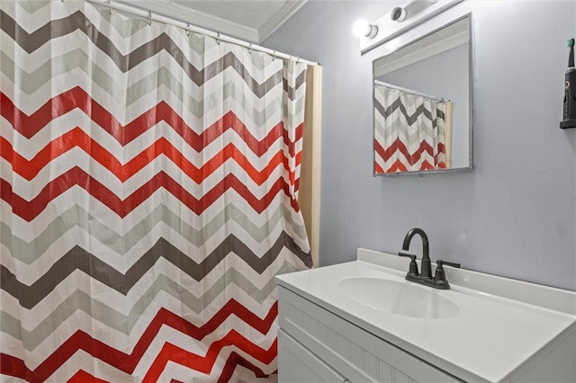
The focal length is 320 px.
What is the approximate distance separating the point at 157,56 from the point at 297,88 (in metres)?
0.77

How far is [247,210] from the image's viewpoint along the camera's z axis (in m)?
1.73

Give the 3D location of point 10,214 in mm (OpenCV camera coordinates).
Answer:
(-1083, 90, 1235)

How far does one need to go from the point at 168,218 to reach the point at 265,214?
515mm

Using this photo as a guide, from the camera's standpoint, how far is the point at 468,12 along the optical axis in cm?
117

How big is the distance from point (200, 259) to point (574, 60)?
1.64 meters

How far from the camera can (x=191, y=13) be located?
2240 millimetres

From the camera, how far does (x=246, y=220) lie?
1.72 meters

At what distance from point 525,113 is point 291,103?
1140 mm

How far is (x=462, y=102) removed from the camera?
46.4 inches

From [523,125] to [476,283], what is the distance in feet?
1.83

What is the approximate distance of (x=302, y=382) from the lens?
113 cm

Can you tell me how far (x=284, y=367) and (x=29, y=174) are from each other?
49.8 inches

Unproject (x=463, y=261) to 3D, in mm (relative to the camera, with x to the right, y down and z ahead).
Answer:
(661, 262, 1189)

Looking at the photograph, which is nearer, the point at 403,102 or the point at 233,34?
the point at 403,102

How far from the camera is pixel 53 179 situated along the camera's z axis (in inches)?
50.9

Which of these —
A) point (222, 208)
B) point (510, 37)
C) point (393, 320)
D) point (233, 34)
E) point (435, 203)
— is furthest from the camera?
point (233, 34)

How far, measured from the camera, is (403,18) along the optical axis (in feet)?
4.41

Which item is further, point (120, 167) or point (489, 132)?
point (120, 167)

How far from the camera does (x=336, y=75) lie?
1.79 metres

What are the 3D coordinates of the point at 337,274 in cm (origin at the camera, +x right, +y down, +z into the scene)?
(22, 36, 136)

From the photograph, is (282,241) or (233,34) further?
(233,34)

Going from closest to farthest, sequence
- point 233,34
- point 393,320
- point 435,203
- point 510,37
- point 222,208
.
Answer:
point 393,320 → point 510,37 → point 435,203 → point 222,208 → point 233,34
